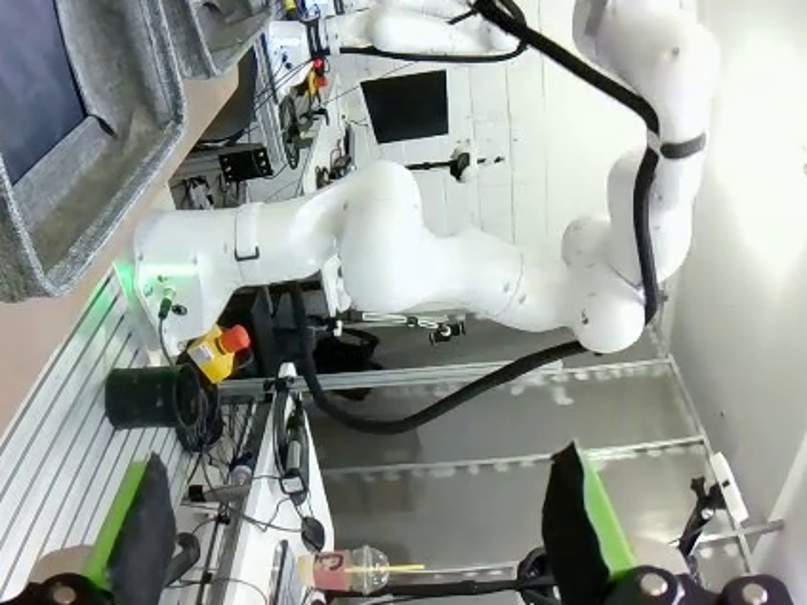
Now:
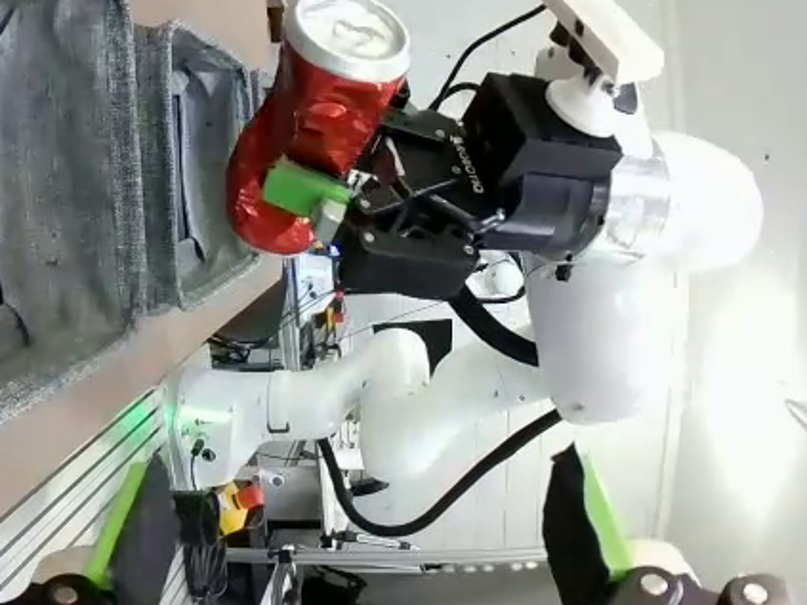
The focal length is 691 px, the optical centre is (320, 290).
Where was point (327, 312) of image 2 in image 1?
[307, 79]
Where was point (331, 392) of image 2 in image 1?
[306, 228]
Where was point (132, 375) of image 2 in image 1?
[37, 334]
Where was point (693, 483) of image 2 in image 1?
[706, 235]
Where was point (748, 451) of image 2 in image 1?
[764, 211]
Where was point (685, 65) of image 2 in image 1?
out of view
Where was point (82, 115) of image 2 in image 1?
out of view
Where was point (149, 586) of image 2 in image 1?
on the gripper
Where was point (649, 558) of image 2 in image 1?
on the gripper
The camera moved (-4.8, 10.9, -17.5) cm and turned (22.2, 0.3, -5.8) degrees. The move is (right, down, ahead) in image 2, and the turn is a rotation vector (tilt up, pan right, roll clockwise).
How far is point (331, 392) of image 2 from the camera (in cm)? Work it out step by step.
Same point in image 1: (306, 228)
Lens distortion: small
With the camera's turn undone = (306, 228) rotated by (-22.2, -0.3, 5.8) degrees = (294, 500)
Shift in y = 500 - 392 = 108 px
Pixels from centre = 500 - 290 = 210 px
Depth = (focal length * move down - pixels from centre * move ahead) / shift = (691 * 10.9 - 210 * (-17.5)) / 108 = (7531.9 - (-3675)) / 108 = 11206.9 / 108 = 103.8 cm
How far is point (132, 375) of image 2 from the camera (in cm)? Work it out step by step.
Same point in image 1: (37, 334)
Lens distortion: too large to triangulate
Estimated depth: about 59.5 cm
